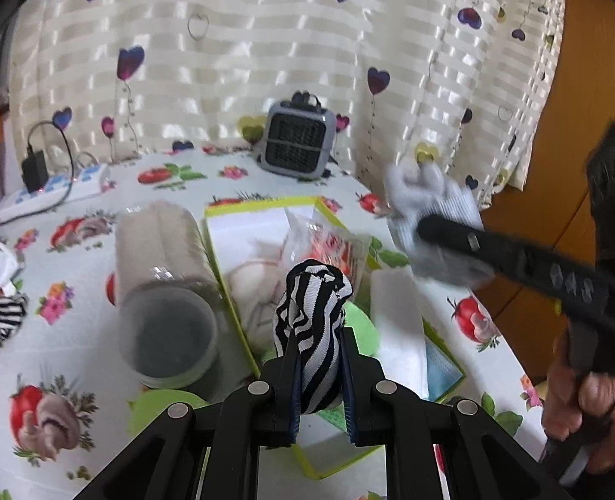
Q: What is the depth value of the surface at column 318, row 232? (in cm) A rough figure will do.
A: 20 centimetres
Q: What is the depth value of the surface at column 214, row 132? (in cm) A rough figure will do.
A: 48 centimetres
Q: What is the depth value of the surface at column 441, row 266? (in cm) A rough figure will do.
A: 14 centimetres
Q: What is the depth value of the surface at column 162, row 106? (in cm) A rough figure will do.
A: 39 centimetres
